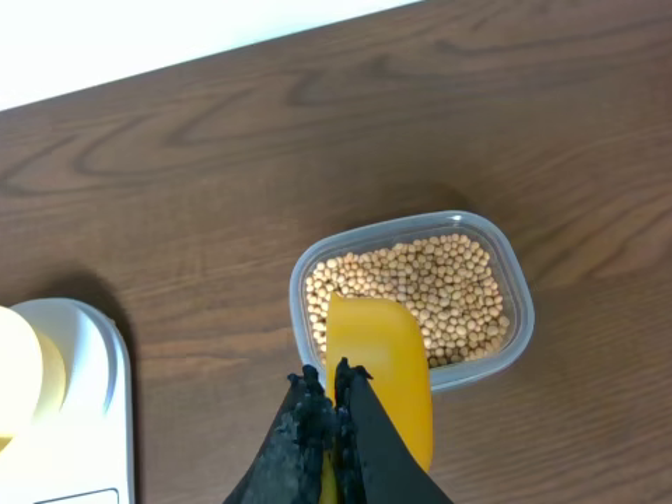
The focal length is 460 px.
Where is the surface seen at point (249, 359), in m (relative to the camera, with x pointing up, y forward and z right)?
(-0.090, 0.379, -0.073)

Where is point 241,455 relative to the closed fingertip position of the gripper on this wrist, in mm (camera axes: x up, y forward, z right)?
(-125, 257, -70)

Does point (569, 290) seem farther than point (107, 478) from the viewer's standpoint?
Yes

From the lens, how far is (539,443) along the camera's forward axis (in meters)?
0.34

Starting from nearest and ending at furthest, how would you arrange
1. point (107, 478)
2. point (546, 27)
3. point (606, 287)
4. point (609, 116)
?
point (107, 478), point (606, 287), point (609, 116), point (546, 27)

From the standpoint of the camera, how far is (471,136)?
0.45m

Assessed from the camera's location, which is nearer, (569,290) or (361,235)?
(361,235)

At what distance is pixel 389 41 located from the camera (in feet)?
1.65

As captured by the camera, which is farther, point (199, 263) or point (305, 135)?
point (305, 135)

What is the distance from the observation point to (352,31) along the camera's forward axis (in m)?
0.51

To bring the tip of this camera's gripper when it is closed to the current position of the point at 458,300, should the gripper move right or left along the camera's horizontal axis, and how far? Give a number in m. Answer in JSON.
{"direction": "right", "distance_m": 0.092}

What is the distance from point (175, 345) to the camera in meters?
0.39

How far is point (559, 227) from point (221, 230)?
0.30m

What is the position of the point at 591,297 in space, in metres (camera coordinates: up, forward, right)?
(-0.037, 0.377, 0.207)

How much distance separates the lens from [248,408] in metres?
0.36

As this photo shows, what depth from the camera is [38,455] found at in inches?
13.35

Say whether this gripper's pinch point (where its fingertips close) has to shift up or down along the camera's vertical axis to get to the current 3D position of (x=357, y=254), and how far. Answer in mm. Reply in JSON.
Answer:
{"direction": "up", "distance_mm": 33}

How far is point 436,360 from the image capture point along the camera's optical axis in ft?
1.04

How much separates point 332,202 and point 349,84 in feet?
0.47

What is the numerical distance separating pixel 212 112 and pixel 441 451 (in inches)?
15.45

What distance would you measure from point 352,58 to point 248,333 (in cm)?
31.8

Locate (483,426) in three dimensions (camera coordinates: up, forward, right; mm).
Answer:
(-132, 347, 111)

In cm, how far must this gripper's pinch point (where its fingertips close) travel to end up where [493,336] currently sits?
25.2

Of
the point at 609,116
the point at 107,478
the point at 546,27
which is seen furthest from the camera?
the point at 546,27

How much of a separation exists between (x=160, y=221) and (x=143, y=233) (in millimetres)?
19

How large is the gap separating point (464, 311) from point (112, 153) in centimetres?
38.8

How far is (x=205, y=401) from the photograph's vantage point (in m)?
0.37
